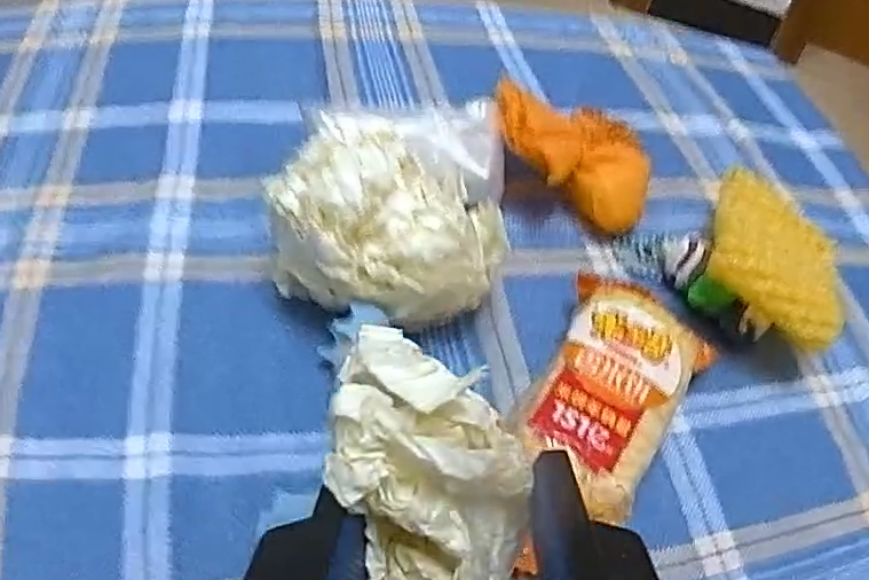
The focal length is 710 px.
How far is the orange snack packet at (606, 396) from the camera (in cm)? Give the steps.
Physical size ≈ 3.7 cm
Opposite edges: (548, 366), (668, 429)
Size in pixels = √((668 − 548)² + (429 − 366)²) = 136 px
Distance from the camera = focal length × physical size ÷ size in pixels = 710 × 3.7 ÷ 136 = 19.3 cm
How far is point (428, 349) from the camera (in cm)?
21.1
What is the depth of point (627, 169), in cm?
25.3
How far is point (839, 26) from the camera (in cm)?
179.9
